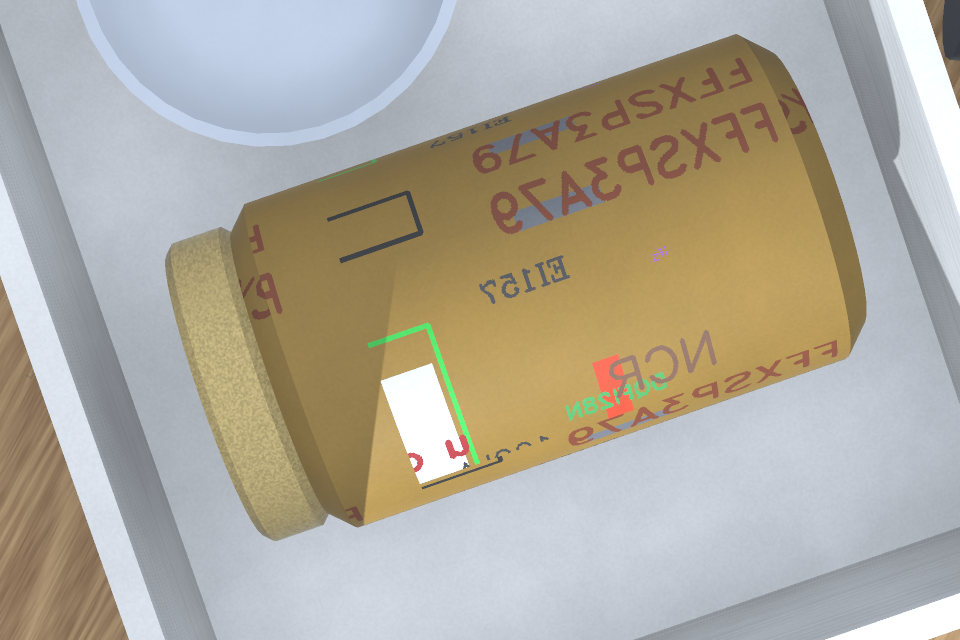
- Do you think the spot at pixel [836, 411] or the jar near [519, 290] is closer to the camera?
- The jar near [519, 290]
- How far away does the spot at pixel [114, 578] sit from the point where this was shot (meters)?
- 0.515 m
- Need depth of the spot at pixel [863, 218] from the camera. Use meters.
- 0.586 m
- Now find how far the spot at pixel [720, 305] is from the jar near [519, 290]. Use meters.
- 0.042 m
